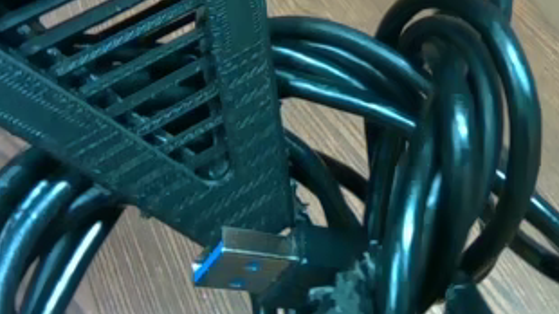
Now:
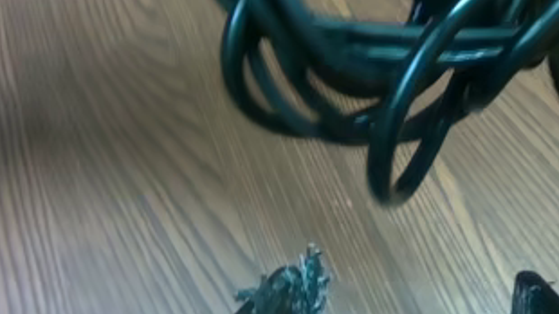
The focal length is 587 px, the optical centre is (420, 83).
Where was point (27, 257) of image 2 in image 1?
out of view
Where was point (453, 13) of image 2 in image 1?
moved
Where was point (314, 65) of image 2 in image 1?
moved
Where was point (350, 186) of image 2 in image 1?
hidden
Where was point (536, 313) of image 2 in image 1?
on the gripper
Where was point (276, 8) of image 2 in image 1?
moved
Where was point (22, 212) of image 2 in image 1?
out of view
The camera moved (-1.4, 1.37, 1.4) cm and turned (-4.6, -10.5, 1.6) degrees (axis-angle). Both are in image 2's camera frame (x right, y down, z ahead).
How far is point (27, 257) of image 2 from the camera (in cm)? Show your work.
Same point in image 1: out of view, so can't triangulate
Depth ≈ 40.8 cm
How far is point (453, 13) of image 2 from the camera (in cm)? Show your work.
Same point in image 1: it moved, so can't triangulate
Depth ≈ 11.3 cm
